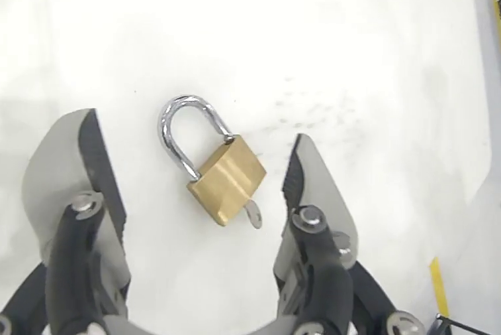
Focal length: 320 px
> How far into the scene is the silver shackle, counting from the camera? Use cm.
17.4 centimeters
> Let's figure out how wide the small brass padlock is. Use cm.
4.2 centimeters
> how far away is the small brass padlock from the camera in this shot
Use cm.
18.4 centimeters
